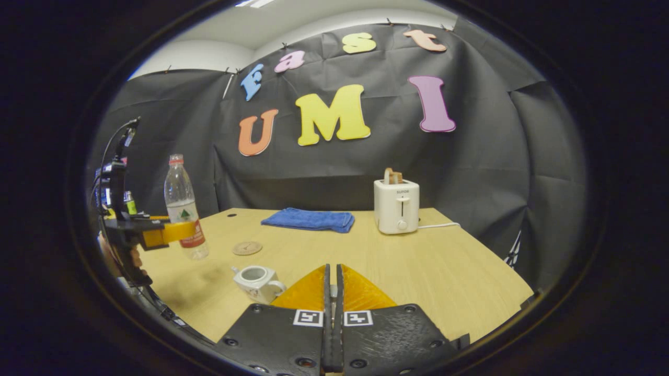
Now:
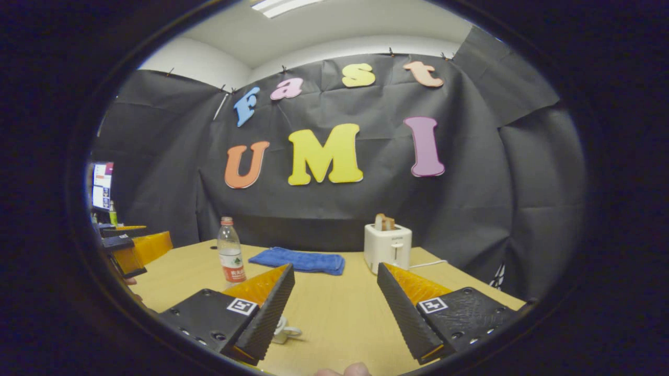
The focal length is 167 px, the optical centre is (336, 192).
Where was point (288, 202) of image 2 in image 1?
[299, 162]
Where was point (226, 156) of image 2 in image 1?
[238, 128]
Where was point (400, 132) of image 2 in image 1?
[406, 90]
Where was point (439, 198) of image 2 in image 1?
[451, 156]
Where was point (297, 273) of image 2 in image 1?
[304, 232]
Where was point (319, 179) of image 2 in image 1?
[327, 138]
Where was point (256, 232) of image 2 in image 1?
[272, 196]
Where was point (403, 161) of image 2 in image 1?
[410, 117]
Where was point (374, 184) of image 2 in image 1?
[382, 140]
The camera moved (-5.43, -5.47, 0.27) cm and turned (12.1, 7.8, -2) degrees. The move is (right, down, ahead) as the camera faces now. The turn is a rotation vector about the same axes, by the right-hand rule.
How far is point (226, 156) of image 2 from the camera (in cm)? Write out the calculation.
Same point in image 1: (238, 128)
Lens distortion: too large to triangulate
Depth by eye ≈ 91.8 cm
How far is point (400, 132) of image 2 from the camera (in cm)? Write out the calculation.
Same point in image 1: (406, 90)
Lens distortion: too large to triangulate
Depth by eye ≈ 64.8 cm
